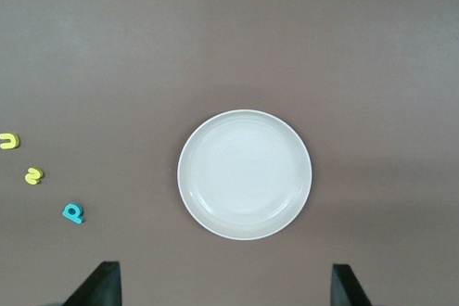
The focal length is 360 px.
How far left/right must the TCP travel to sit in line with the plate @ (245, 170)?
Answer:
0.3 cm right
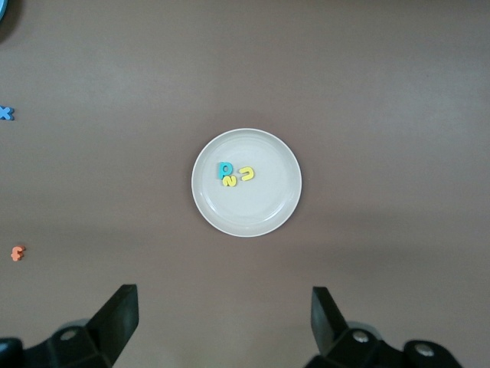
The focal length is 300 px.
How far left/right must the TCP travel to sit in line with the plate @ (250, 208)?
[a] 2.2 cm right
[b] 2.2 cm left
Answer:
a
